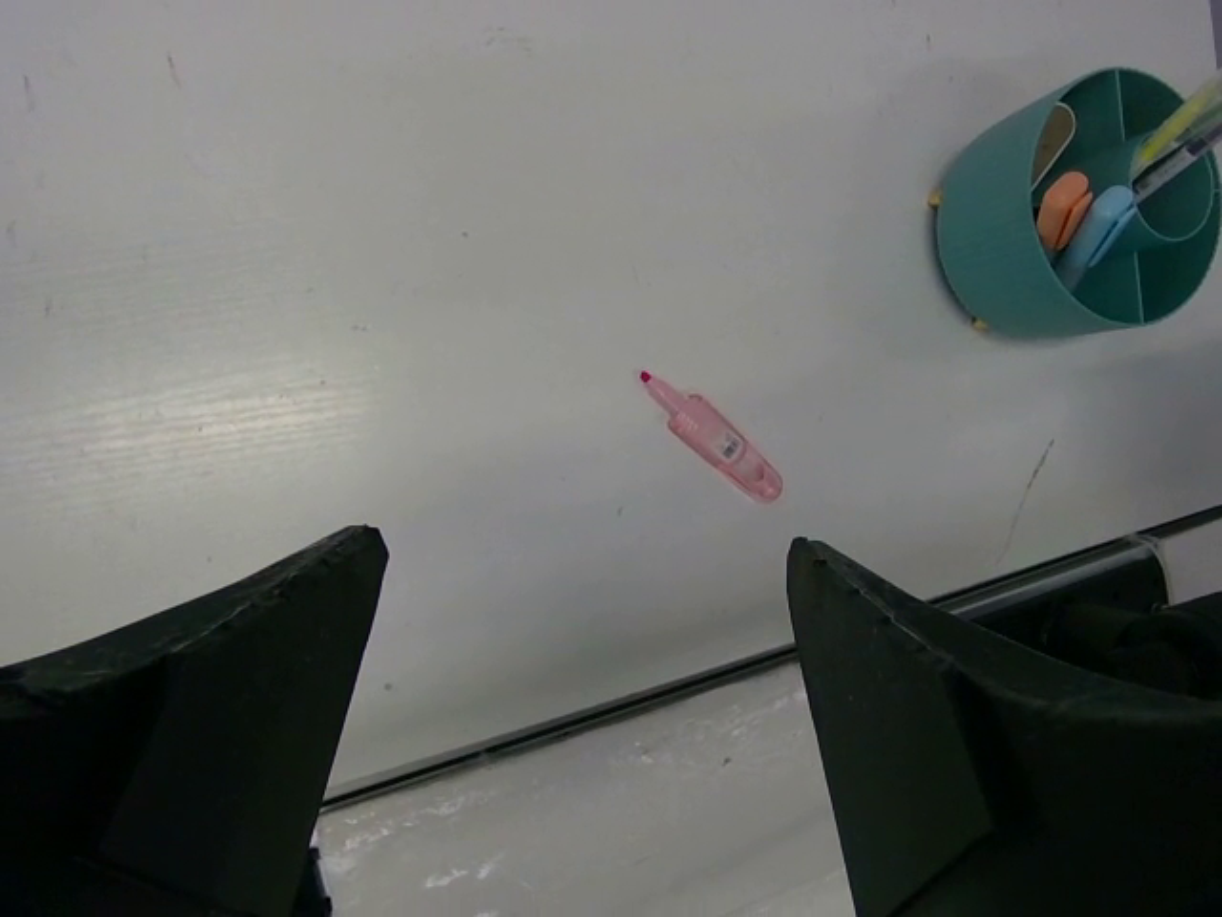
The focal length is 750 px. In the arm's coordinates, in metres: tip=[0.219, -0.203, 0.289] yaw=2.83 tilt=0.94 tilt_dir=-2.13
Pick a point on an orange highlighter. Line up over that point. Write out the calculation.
Orange highlighter: pixel (1066, 199)
Going straight down, the gripper lands at: (441, 501)
Error right in the picture ~ 0.304 m
Error up in the picture ~ 0.162 m
Picture right, in the arm's axes = (cos(yaw), sin(yaw)) = (cos(2.83), sin(2.83)) = (-0.952, 0.307)
Picture up, in the arm's axes = (-sin(yaw), cos(yaw)) = (-0.307, -0.952)
Move = error right * picture right + error up * picture up = 0.304 * (-0.952, 0.307) + 0.162 * (-0.307, -0.952) = (-0.339, -0.061) m
Goal = tip + move = (0.219, -0.203) + (-0.339, -0.061) = (-0.120, -0.264) m
Distance to move = sqrt((-0.339)**2 + (-0.061)**2) = 0.344 m
Lined up before the move (within 0.02 m)? 0.344 >= 0.02, so no
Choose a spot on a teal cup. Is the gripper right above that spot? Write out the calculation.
Teal cup: pixel (995, 262)
Going straight down, the gripper lands at: (441, 501)
Error right in the picture ~ 0.314 m
Error up in the picture ~ 0.145 m
Picture right, in the arm's axes = (cos(yaw), sin(yaw)) = (cos(2.83), sin(2.83)) = (-0.952, 0.307)
Picture up, in the arm's axes = (-sin(yaw), cos(yaw)) = (-0.307, -0.952)
Move = error right * picture right + error up * picture up = 0.314 * (-0.952, 0.307) + 0.145 * (-0.307, -0.952) = (-0.343, -0.042) m
Goal = tip + move = (0.219, -0.203) + (-0.343, -0.042) = (-0.124, -0.245) m
Distance to move = sqrt((-0.343)**2 + (-0.042)**2) = 0.346 m
Lined up (within 0.02 m)? 0.346 >= 0.02, so no
